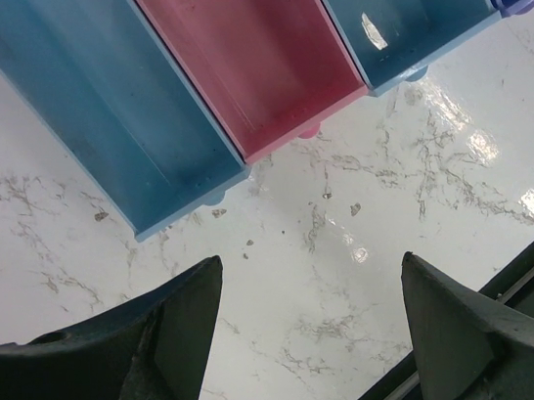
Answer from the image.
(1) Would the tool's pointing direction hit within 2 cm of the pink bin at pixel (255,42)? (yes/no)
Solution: No
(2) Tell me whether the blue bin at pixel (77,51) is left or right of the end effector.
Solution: Left
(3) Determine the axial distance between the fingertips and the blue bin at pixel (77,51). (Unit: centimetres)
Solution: 15.3 cm
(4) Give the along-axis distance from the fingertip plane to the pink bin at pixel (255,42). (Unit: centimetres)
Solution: 16.5 cm
